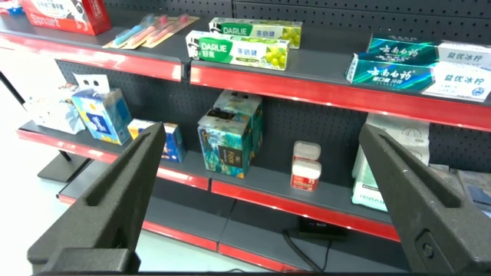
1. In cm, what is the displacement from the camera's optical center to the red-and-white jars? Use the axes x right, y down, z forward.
(17.7, 6.3, 73.0)
